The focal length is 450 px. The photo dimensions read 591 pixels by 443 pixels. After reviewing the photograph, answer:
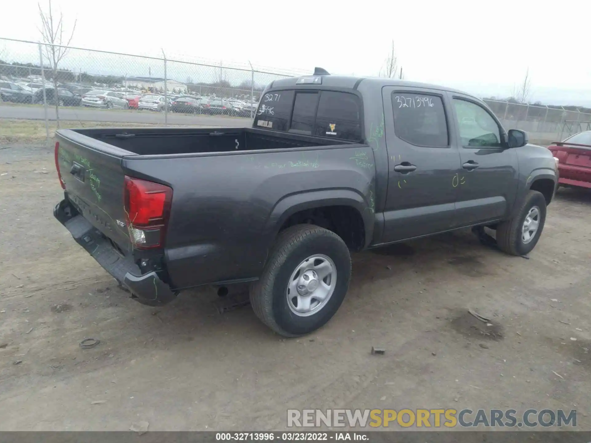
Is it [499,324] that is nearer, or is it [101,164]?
[101,164]

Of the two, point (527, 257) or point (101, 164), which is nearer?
point (101, 164)

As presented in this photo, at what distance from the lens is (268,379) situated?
121 inches

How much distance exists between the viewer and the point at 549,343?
374 centimetres

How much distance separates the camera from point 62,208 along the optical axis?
3918 mm

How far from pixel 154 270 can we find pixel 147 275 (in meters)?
0.06

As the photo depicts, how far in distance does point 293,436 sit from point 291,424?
10cm

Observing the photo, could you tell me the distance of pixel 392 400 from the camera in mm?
2926

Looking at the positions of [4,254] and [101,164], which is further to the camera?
[4,254]

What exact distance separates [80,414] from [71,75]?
1043 cm

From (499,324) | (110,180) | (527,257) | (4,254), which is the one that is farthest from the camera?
(527,257)

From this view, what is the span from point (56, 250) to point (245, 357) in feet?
9.42

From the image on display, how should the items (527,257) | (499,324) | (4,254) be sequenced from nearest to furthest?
(499,324) → (4,254) → (527,257)

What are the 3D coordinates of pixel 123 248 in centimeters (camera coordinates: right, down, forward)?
(-115, 18, 300)

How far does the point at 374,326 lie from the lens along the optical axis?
12.6ft

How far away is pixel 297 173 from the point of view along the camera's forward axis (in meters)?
3.22

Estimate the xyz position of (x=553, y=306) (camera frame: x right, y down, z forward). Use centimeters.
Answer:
(253, 84, 441)

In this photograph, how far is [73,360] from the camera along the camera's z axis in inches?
124

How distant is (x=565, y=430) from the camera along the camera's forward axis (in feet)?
9.12

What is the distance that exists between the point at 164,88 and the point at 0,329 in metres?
8.80

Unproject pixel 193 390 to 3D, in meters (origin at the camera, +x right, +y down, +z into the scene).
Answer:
(-0.66, 1.10, 2.92)

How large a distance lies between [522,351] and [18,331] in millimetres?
3925

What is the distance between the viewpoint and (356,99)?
12.6 feet
